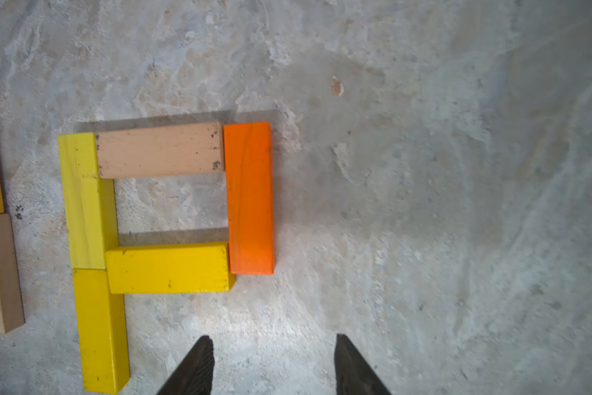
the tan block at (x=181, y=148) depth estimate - 15.8 centimetres
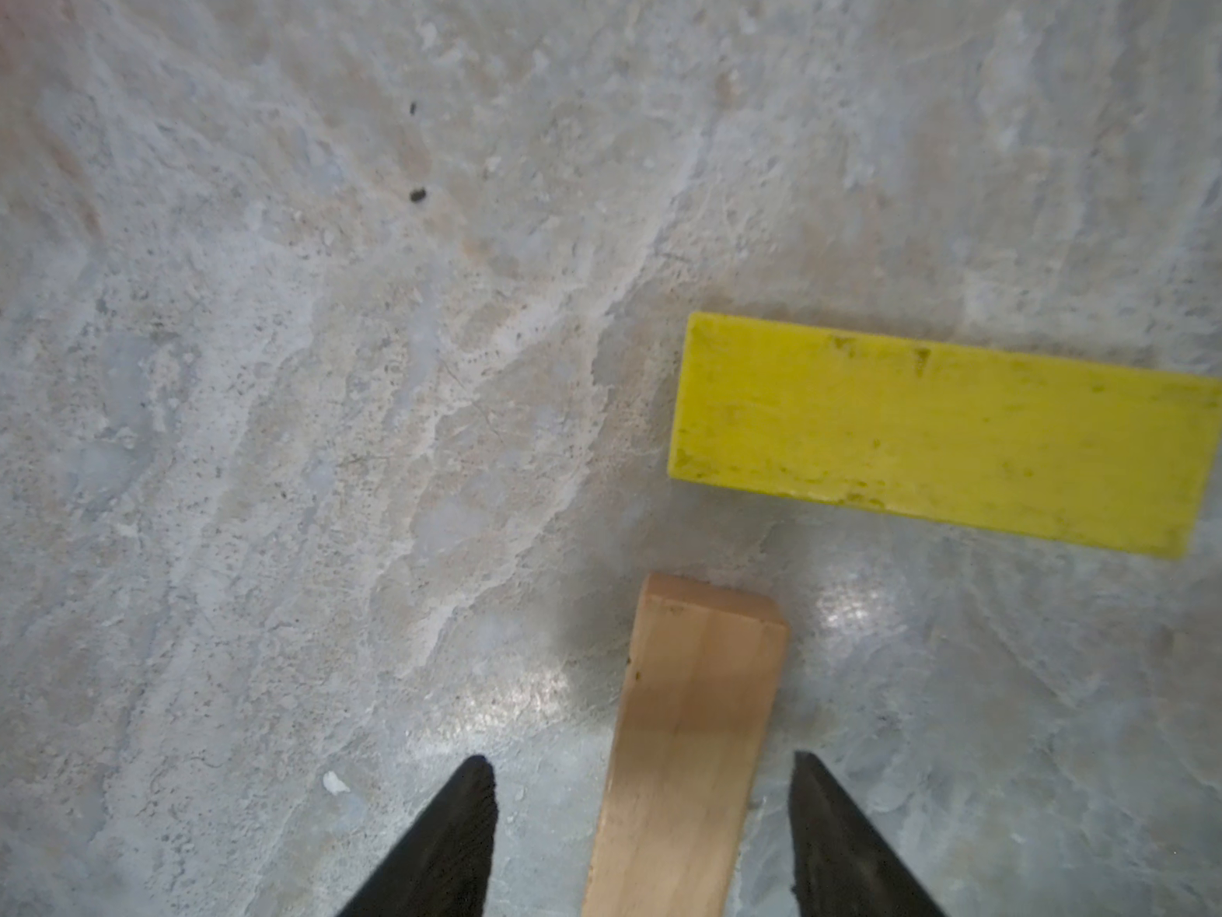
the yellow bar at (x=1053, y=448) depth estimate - 9.1 centimetres
